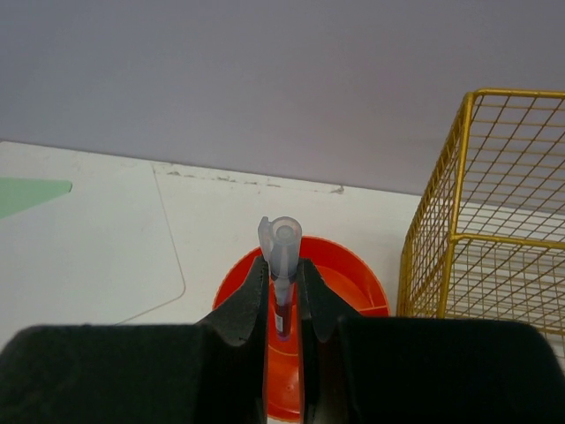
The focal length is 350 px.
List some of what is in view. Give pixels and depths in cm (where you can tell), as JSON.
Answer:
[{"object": "orange holder", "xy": [357, 284], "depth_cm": 31.6}, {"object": "clear cap", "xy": [283, 239]}]

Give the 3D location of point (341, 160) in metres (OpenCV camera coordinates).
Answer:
(0.064, -0.063, 0.406)

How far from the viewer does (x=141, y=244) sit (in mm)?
443

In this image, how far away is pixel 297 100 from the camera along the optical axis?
13.37 inches

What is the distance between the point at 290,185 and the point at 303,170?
1.11 inches

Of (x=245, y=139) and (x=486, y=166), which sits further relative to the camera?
(x=245, y=139)

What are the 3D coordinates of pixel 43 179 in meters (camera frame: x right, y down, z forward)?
(-0.364, -0.052, 0.514)

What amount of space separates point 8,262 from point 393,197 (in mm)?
506

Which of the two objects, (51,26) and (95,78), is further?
(95,78)

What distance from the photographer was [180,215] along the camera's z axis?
17.95 inches

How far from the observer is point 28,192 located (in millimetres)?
505

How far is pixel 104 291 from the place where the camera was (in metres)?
0.417

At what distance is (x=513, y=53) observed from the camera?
24.8cm

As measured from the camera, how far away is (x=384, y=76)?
0.292 m

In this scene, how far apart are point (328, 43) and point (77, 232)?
1.312ft

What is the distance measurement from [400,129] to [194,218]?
271mm

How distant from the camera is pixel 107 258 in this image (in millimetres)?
439

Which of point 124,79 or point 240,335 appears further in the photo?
point 124,79
